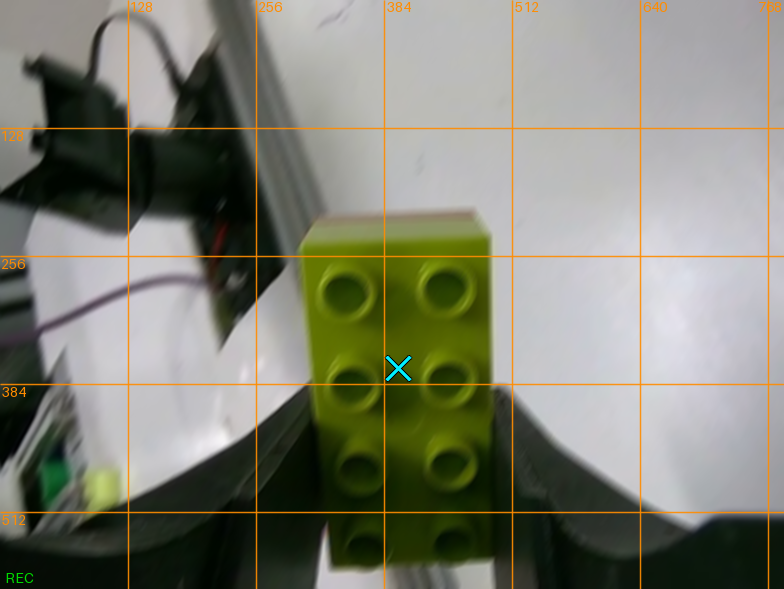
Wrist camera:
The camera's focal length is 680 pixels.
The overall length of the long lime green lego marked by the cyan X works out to 7 cm.
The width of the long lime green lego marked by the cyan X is 3 cm.
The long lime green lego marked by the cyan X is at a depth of 12 cm.
